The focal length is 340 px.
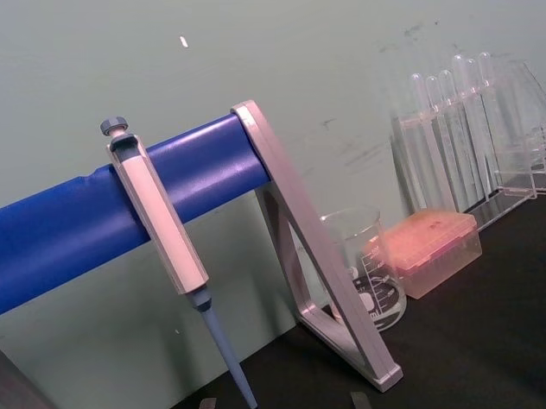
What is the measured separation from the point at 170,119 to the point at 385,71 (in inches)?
13.64

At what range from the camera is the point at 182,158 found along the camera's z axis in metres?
0.27

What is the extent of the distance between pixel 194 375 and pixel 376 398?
0.809ft

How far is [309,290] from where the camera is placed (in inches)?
19.18

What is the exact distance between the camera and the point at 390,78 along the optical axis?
0.55 metres

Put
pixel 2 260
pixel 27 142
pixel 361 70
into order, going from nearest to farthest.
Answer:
1. pixel 2 260
2. pixel 27 142
3. pixel 361 70

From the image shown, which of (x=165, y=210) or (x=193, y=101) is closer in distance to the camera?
(x=165, y=210)

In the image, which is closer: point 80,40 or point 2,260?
point 2,260

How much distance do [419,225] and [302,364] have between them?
0.27 m

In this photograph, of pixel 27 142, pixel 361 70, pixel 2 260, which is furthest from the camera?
pixel 361 70

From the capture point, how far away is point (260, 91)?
0.47m

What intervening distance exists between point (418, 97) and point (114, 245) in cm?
52.0

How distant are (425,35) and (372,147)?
21.7 centimetres

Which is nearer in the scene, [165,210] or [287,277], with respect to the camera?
[165,210]

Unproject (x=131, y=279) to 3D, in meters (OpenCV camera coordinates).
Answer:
(-0.175, 0.093, 0.423)

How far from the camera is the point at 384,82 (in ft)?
1.77

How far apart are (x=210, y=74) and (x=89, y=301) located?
0.32m

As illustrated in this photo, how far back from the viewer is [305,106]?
494 millimetres

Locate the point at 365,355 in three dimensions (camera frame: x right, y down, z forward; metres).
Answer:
(0.091, 0.150, 0.338)

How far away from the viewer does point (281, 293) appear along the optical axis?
0.51 metres

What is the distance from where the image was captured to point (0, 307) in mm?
226

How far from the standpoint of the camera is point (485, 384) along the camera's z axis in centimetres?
32.0

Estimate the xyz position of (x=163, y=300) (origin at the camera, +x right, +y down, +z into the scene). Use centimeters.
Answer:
(-14.1, 12.4, 44.1)
